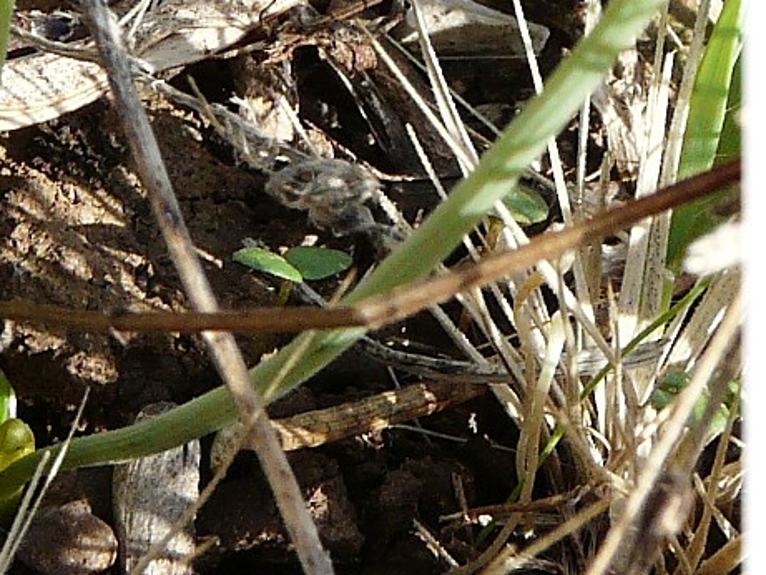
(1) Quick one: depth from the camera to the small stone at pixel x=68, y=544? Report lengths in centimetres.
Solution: The small stone at pixel x=68, y=544 appears at a camera distance of 23.3 cm.
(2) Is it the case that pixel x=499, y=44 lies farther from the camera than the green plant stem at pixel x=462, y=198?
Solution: Yes
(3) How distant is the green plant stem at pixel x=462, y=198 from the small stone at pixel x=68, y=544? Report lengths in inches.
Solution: The vector from the small stone at pixel x=68, y=544 to the green plant stem at pixel x=462, y=198 has a length of 2.8 in.
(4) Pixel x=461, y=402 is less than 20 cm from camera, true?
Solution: No
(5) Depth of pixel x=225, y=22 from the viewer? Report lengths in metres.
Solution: In this image, the depth of pixel x=225, y=22 is roughly 0.266 m.
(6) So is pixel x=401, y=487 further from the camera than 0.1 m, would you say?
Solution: Yes
